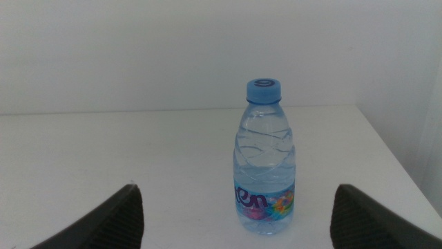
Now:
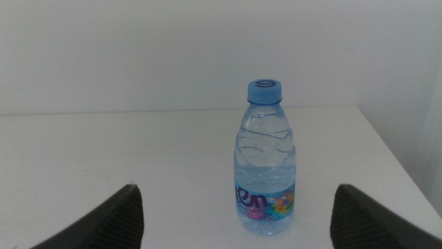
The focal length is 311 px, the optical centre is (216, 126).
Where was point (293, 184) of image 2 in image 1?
[292, 184]
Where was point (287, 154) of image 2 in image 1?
[287, 154]
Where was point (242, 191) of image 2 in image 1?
[242, 191]
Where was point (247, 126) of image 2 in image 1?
[246, 126]
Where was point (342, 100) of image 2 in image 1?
[341, 100]
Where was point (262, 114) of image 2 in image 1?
[261, 113]
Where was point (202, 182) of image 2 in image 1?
[201, 182]
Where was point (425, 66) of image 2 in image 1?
[425, 66]
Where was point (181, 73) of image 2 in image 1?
[180, 73]
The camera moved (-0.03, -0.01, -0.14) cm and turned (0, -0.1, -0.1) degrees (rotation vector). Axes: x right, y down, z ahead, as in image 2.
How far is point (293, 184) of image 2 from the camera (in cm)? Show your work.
Same point in image 1: (292, 184)
Lens distortion: small
Corrected for the turn = (292, 184) rotated by (0, 0.1, 0.1) degrees = (292, 184)
Parallax in x = 292 - 293 = -1 px, too small to triangulate
Depth by eye ~ 32.2 cm
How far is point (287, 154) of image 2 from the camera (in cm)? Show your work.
Same point in image 1: (287, 154)
Lens distortion: small
Corrected for the turn = (287, 154) rotated by (0, 0.1, 0.1) degrees = (288, 154)
Parallax in x = 288 - 287 = 1 px, too small to triangulate
Depth by eye ~ 30.2 cm
